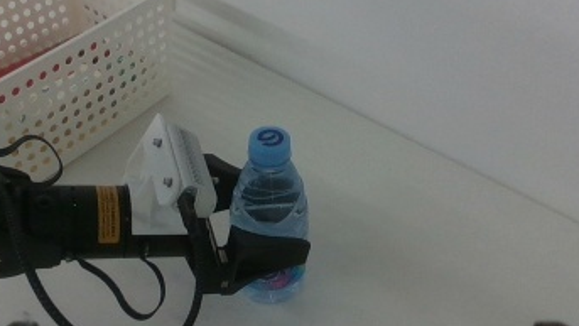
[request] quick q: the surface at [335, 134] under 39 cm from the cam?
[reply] no
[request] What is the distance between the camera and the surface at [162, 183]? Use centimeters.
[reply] around 51.6 cm
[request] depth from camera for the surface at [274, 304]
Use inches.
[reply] around 26.0 in
